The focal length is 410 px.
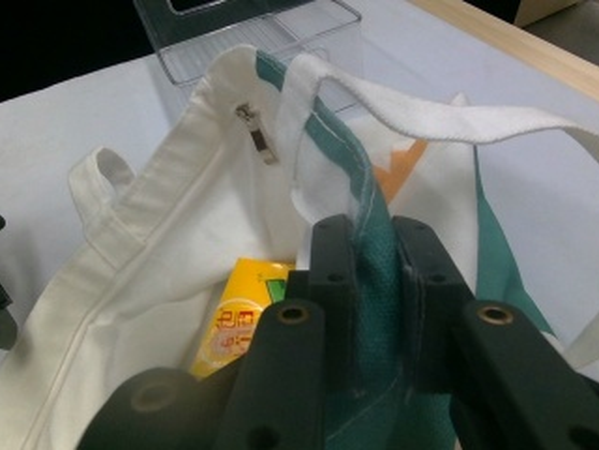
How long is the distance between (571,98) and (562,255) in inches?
6.97

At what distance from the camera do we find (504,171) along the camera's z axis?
0.946 feet

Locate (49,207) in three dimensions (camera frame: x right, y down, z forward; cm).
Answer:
(-20.7, -1.5, 35.5)

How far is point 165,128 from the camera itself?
1.312 ft

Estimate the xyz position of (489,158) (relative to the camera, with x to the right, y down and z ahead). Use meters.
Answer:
(0.145, -0.051, 0.299)

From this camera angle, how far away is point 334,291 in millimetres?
72

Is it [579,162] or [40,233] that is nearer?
[579,162]

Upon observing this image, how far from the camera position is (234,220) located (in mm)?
236

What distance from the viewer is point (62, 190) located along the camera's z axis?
1.205ft

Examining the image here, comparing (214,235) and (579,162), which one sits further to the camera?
(579,162)

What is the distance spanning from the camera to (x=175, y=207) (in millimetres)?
237

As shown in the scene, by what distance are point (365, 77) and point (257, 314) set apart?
0.291m

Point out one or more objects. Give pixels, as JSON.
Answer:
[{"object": "long white handle", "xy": [500, 122]}]

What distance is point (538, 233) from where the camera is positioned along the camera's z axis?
24.8cm

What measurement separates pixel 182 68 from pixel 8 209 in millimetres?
224

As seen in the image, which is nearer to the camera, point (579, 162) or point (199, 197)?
point (199, 197)

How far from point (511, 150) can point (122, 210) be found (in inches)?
10.80

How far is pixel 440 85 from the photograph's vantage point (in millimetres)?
370
